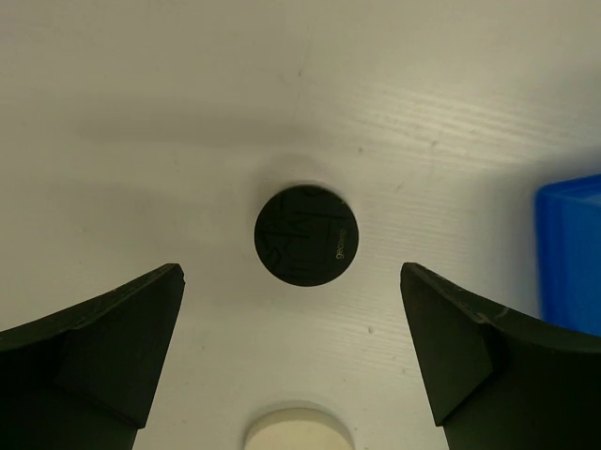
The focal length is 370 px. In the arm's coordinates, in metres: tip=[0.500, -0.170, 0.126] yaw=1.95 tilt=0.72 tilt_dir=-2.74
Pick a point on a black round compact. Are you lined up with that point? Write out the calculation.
Black round compact: pixel (305, 229)
Spot straight below the gripper: (296, 235)
Offset right in the image ≈ 0.006 m
Offset up in the image ≈ 0.004 m
Image right, in the arm's axes = (cos(yaw), sin(yaw)) = (cos(1.95), sin(1.95)) = (-0.370, 0.929)
Image up, in the arm's axes = (-sin(yaw), cos(yaw)) = (-0.929, -0.370)
Move = offset right * image right + offset up * image up = 0.006 * (-0.370, 0.929) + 0.004 * (-0.929, -0.370) = (-0.006, 0.004) m
Goal = tip + move = (0.500, -0.170) + (-0.006, 0.004) = (0.494, -0.166) m
Distance to move = sqrt((-0.006)^2 + 0.004^2) = 0.007 m
Lined up (within 0.02 m)? 0.007 < 0.02, so yes
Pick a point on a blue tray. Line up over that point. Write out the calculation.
Blue tray: pixel (566, 205)
Spot straight below the gripper: (296, 235)
Offset right in the image ≈ 0.170 m
Offset up in the image ≈ 0.015 m
Image right, in the arm's axes = (cos(yaw), sin(yaw)) = (cos(1.95), sin(1.95)) = (-0.370, 0.929)
Image up, in the arm's axes = (-sin(yaw), cos(yaw)) = (-0.929, -0.370)
Move = offset right * image right + offset up * image up = 0.170 * (-0.370, 0.929) + 0.015 * (-0.929, -0.370) = (-0.077, 0.152) m
Goal = tip + move = (0.500, -0.170) + (-0.077, 0.152) = (0.423, -0.018) m
Distance to move = sqrt((-0.077)^2 + 0.152^2) = 0.170 m
Lined up before moving (within 0.02 m)? 0.170 >= 0.02, so no
